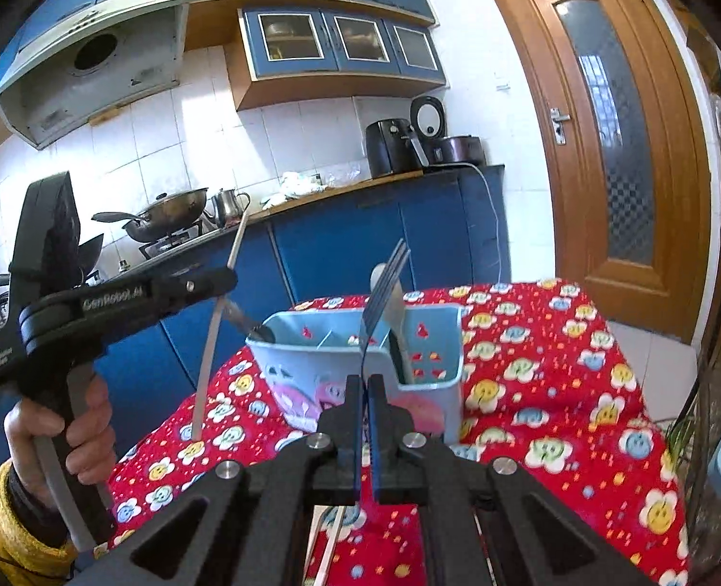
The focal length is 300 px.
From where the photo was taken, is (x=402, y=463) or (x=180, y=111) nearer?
(x=402, y=463)

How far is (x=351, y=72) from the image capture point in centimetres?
101.3

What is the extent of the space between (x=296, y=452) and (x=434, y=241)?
114.9cm

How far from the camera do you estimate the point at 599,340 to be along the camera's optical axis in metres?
0.27

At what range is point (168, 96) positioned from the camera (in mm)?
866

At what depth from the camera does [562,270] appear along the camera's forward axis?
125.5 centimetres

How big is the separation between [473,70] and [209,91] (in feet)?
4.35

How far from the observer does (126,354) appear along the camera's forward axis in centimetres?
59.1

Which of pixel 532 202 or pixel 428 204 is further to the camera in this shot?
pixel 532 202

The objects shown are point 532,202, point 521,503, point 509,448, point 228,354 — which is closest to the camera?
point 521,503

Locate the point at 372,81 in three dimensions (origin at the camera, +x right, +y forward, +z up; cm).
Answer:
(5.7, 116.0, 102.9)

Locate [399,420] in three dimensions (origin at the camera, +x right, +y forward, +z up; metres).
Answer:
(0.013, 0.091, -0.042)

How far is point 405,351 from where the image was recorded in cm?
25.9

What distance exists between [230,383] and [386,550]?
0.33m

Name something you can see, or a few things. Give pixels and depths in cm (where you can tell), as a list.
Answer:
- metal fork [380,307]
- utensil box [428,359]: 26.1 cm
- tablecloth [577,383]: 22.5 cm

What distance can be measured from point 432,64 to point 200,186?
1364 millimetres

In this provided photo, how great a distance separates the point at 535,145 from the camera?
112.6 centimetres

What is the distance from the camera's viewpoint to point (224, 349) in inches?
29.77
